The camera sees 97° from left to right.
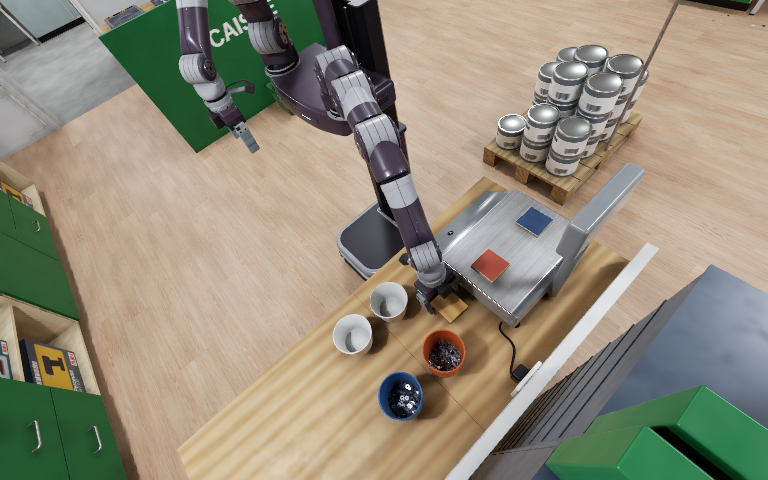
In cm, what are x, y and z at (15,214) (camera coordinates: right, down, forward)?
(-257.3, -17.8, 238.9)

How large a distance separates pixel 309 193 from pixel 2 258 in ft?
5.84

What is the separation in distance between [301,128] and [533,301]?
8.558 feet

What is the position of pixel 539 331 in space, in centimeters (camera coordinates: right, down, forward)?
(39.8, 23.4, 87.7)

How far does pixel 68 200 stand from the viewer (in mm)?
2981

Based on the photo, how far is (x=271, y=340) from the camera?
1.94m

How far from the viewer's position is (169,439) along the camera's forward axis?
175.3 centimetres

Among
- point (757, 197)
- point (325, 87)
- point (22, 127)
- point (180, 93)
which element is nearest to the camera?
point (325, 87)

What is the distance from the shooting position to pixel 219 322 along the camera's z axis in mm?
2066

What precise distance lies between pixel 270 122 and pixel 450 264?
2708 mm

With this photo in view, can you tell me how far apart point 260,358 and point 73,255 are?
1.90m

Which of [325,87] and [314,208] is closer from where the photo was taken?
[325,87]

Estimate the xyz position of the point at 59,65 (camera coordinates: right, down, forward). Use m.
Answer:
(-4.382, -2.356, 4.620)

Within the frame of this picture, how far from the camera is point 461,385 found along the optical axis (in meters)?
0.84

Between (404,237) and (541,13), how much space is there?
3.58m

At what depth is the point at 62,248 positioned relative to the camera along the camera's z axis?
8.746ft

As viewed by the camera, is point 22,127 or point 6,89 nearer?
point 6,89

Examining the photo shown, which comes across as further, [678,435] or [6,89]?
[6,89]

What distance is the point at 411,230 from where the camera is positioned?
2.355 feet

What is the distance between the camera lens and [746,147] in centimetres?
206.4

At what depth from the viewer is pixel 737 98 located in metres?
2.27

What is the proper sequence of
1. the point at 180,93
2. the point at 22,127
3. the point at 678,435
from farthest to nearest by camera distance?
1. the point at 22,127
2. the point at 180,93
3. the point at 678,435

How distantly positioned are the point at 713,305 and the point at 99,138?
15.011 feet
